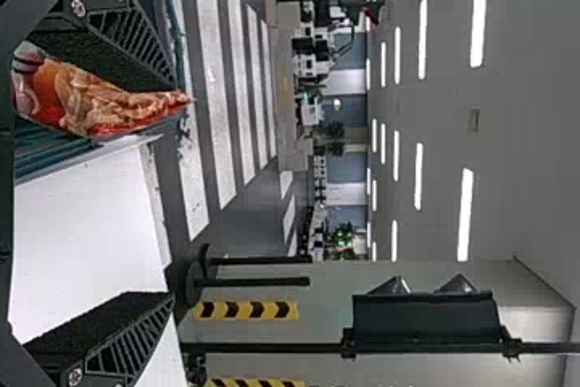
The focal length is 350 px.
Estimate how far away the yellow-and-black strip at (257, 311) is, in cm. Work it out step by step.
Real size ≈ 77.2 cm
Opposite edges: (194, 311), (297, 311)
Apparent size = 297 − 194 = 103 px
Depth = focal length × real size ÷ apparent size = 350 × 77.2 ÷ 103 = 262.3 cm
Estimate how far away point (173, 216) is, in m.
2.364
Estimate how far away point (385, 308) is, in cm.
177.0
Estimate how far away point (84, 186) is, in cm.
48.7
